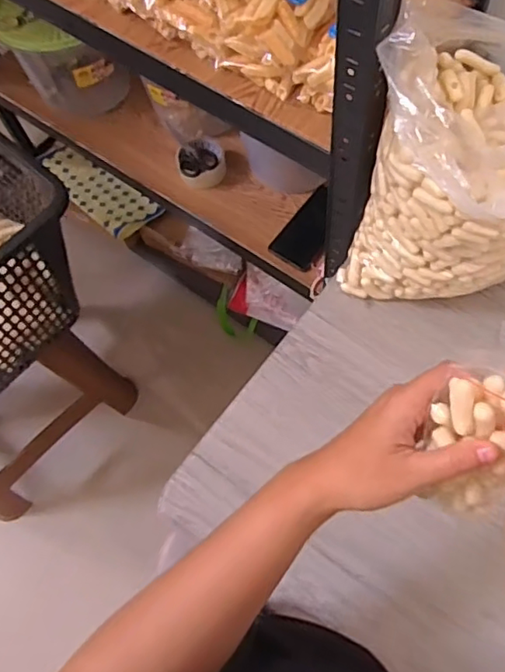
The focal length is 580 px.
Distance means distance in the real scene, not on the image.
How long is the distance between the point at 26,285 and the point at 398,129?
1.805ft

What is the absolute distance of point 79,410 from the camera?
1.334m

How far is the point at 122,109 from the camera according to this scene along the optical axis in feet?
4.020

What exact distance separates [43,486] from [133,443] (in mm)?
232

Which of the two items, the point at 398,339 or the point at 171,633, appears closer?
the point at 171,633

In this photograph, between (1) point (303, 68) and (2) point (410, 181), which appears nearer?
(2) point (410, 181)

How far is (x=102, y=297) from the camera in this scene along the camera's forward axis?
65.51 inches

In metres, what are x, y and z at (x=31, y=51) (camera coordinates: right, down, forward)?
(-0.426, -0.557, 1.098)

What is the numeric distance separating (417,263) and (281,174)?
590 mm

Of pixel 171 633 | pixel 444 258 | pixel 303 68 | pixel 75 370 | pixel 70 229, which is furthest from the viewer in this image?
pixel 70 229

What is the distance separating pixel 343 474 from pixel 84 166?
4.385 feet

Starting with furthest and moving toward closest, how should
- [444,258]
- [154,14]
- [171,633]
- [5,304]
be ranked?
[5,304]
[154,14]
[444,258]
[171,633]

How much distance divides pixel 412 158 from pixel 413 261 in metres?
0.132

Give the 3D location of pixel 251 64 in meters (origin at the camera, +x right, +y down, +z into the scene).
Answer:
(-0.001, -0.321, 0.641)

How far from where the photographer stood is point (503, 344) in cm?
61.0

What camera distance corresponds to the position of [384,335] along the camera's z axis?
0.635 m

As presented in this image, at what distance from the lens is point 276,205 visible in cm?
106.7

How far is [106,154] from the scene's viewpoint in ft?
3.922

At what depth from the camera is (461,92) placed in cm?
48.4

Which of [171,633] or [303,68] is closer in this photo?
[171,633]

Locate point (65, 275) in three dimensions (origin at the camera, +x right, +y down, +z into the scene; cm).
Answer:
(-27.3, -9.7, 88.5)

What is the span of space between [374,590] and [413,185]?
366mm

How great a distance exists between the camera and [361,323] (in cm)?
63.6
